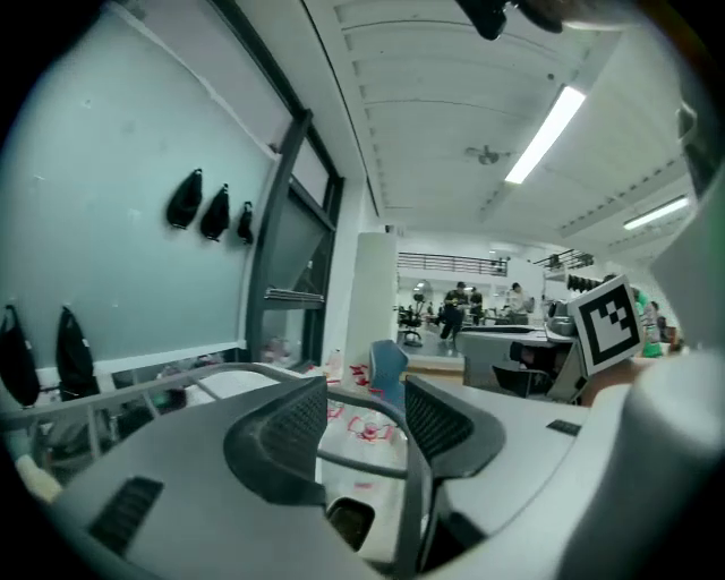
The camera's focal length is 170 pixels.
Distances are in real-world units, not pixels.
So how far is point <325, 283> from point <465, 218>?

2.726 m

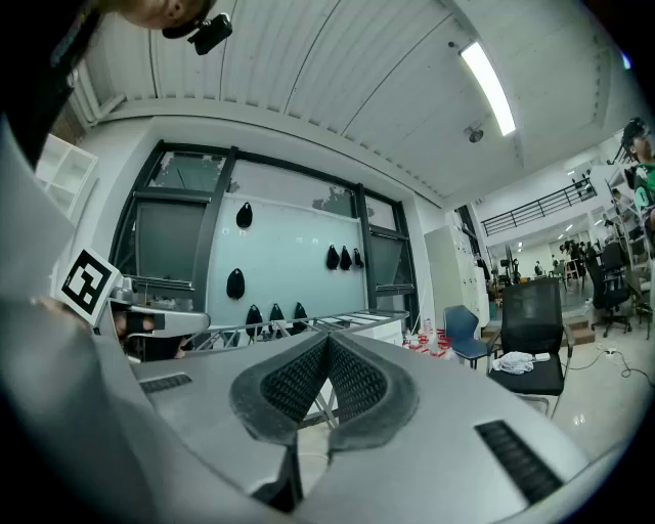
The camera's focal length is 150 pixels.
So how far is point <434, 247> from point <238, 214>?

2.427 m

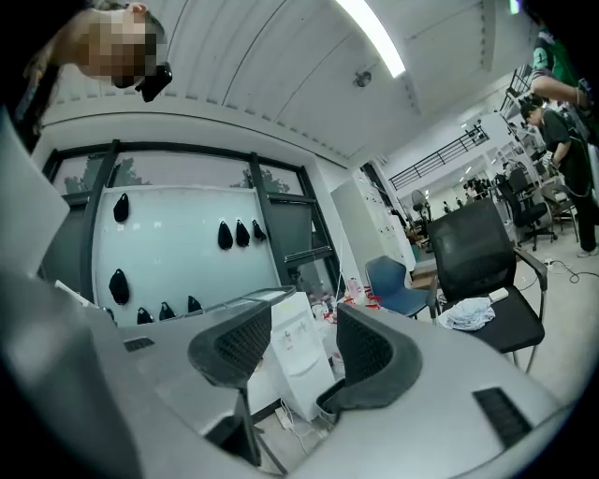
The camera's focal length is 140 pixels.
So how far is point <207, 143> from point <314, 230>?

1.802 m

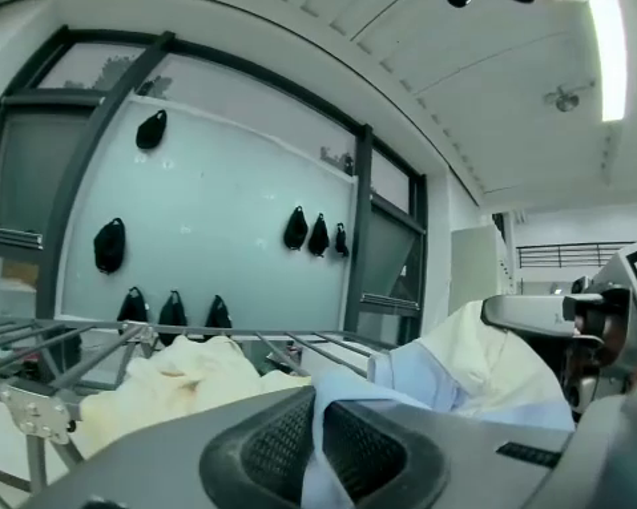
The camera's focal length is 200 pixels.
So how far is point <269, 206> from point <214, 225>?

0.331 m

